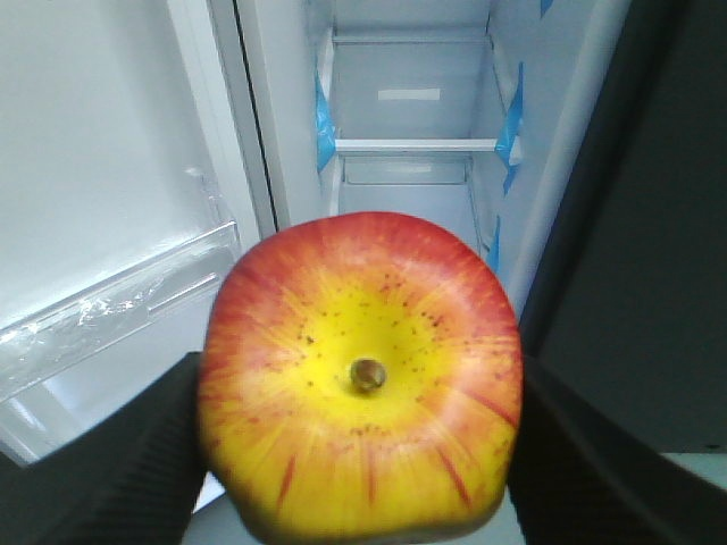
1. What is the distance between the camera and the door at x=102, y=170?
~49.3cm
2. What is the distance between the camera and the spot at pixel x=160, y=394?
~9.2cm
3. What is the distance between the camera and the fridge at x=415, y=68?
~106.8cm
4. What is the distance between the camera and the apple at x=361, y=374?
~9.5cm
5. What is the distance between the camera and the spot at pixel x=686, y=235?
~64.0cm
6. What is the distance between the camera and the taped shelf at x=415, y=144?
~79.4cm
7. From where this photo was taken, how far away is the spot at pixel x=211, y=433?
~8.6cm
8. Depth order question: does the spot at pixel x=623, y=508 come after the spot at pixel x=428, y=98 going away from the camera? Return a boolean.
false
